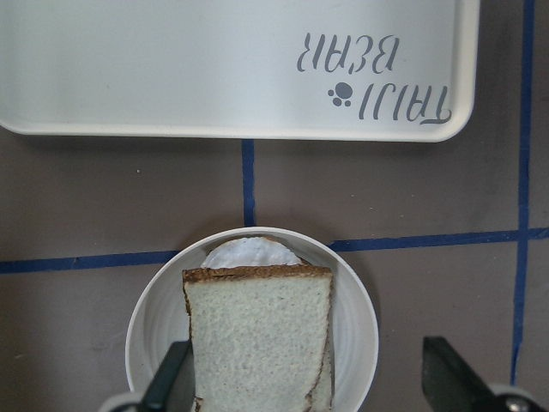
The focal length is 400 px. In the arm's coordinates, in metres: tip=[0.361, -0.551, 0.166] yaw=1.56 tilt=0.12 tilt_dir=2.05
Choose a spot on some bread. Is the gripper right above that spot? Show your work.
Bread: at (260, 317)
Where the gripper would land: (275, 280)
Offset right in the picture ≈ -0.011 m
Offset up in the picture ≈ -0.027 m
Picture right, in the arm's axes = (cos(yaw), sin(yaw)) = (cos(1.56), sin(1.56)) = (0.011, 1.000)
Picture up, in the arm's axes = (-sin(yaw), cos(yaw)) = (-1.000, 0.011)
Move = offset right × picture right + offset up × picture up = -0.011 × (0.011, 1.000) + (-0.027) × (-1.000, 0.011) = (0.027, -0.011) m
Target = tip + move = (0.361, -0.551) + (0.027, -0.011) = (0.388, -0.562) m
Length of the move = √(0.027² + (-0.011)²) = 0.029 m
Lined up (within 0.02 m)? 0.029 ≥ 0.02, so no
